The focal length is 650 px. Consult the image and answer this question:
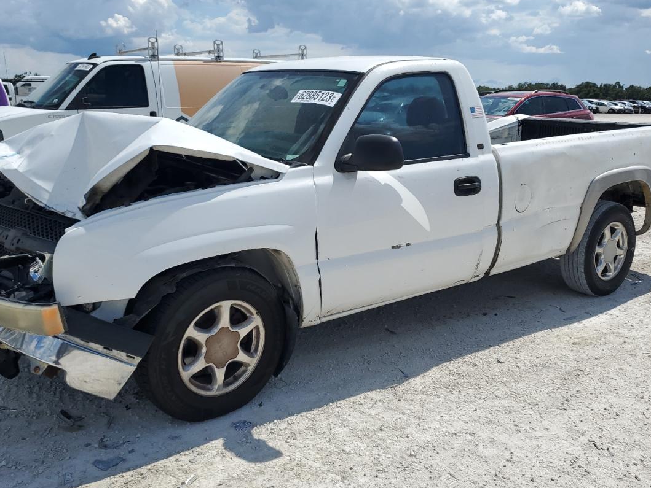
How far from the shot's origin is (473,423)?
3578 millimetres

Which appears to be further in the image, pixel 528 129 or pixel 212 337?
pixel 528 129

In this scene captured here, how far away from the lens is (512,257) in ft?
15.6

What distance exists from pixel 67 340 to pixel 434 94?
2756 millimetres

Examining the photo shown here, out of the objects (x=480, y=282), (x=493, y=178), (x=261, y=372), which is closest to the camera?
(x=261, y=372)

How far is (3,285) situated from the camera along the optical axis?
3.44 m

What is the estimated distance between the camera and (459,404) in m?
3.78

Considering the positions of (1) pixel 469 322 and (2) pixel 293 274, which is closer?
(2) pixel 293 274

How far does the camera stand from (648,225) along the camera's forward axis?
5.91 meters

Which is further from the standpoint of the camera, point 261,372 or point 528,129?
point 528,129

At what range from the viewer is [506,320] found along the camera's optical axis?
5133mm

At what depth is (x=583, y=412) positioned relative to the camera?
372 centimetres

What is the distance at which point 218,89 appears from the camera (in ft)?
32.8

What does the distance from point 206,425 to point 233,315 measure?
1.97 feet

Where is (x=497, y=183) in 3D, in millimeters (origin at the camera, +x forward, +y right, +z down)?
(4463, 1180, -420)

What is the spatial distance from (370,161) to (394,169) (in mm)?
178

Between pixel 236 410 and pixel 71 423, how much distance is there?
0.88 metres

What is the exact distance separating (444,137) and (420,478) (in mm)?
2222

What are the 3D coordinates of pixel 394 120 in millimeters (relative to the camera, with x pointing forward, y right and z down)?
(4085, 436, -787)

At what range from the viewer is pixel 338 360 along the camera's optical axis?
4354 mm

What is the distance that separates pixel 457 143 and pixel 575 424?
189cm

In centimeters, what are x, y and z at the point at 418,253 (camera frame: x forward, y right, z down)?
(415, 59, 6)

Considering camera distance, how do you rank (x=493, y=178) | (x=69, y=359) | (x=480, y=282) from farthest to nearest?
1. (x=480, y=282)
2. (x=493, y=178)
3. (x=69, y=359)
